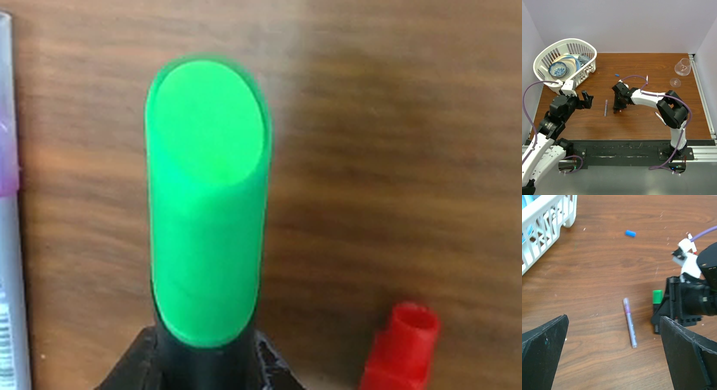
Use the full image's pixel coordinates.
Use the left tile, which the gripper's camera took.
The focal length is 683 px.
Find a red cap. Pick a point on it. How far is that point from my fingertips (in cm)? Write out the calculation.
Where the fingertips would meet: at (206, 344), depth ≈ 14.9 cm
Red cap: at (393, 378), depth ≈ 13.1 cm
Forward = object depth - fingertip depth = 13.1 - 14.9 = -1.8 cm
Right of the fingertips ≈ 3.6 cm
Down from the fingertips ≈ 0.5 cm
Distance = √(forward² + right² + down²) = √((-1.8)² + 3.6² + 0.5²) = 4.1 cm
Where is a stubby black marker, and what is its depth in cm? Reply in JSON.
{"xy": [208, 227], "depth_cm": 8.5}
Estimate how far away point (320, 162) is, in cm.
12.8
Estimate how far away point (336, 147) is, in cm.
12.5
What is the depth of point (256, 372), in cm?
11.5
